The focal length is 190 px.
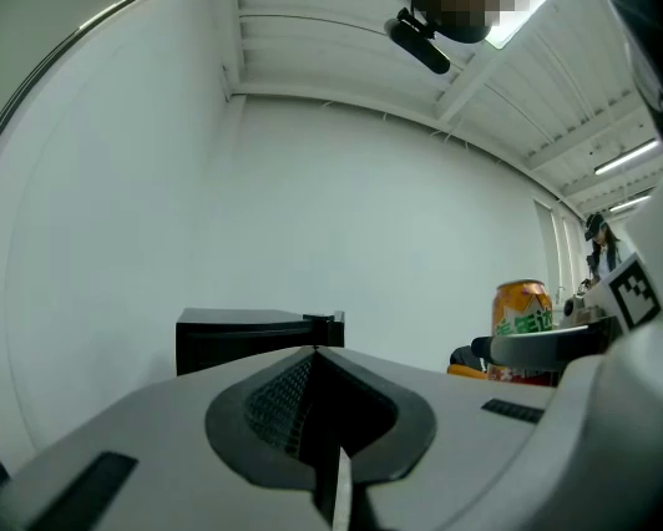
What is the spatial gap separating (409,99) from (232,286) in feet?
7.791

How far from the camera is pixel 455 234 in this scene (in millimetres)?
1589

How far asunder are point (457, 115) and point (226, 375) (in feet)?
8.879

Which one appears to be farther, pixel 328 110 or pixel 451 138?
pixel 451 138

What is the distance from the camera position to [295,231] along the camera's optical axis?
1.241 m

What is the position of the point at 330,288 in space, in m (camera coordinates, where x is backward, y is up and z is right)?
(-1.263, -0.156, -0.003)

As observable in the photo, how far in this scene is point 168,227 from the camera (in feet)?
2.437

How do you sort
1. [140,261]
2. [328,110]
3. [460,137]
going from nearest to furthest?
1. [140,261]
2. [328,110]
3. [460,137]

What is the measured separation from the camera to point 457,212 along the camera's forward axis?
163.2cm

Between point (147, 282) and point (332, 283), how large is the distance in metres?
1.043

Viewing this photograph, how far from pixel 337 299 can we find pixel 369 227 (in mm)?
580

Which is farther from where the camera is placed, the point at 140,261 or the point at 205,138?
the point at 205,138

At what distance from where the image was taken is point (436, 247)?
1.515 m

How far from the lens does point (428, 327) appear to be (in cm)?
141.8

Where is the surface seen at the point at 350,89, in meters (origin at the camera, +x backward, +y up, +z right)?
(-1.305, 1.598, 0.220)

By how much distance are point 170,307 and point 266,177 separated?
1053 millimetres

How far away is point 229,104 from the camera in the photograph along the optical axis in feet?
3.795

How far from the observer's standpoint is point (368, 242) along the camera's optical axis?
1.362m

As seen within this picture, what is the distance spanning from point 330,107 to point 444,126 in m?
1.236

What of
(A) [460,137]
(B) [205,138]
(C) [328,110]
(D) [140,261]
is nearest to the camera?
(D) [140,261]

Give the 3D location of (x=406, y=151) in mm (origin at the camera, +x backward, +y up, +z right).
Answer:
(-1567, 1071, 744)

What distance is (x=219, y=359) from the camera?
1.307 ft
